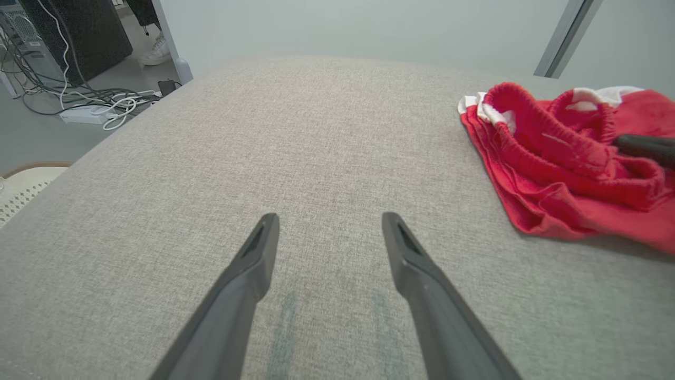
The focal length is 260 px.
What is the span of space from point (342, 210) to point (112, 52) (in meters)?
1.89

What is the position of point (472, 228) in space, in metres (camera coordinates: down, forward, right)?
(0.016, 0.163, 0.086)

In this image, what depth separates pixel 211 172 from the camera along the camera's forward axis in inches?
8.00

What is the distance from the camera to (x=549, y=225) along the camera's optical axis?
146 mm

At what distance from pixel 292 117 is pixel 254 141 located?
0.05 metres

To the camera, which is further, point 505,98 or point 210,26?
point 210,26

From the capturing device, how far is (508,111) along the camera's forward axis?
182mm

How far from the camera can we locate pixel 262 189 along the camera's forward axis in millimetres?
189

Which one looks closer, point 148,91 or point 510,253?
point 510,253

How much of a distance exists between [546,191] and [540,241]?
0.102ft

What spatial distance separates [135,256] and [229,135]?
0.12 metres

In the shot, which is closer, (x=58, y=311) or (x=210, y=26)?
(x=58, y=311)

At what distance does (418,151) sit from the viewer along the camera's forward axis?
212 mm

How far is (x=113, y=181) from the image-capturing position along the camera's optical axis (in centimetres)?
20.6

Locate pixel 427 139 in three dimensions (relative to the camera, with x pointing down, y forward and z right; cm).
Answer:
(-5.5, 22.4, 7.9)

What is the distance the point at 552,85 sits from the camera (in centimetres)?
32.2

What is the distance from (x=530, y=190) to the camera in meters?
0.17
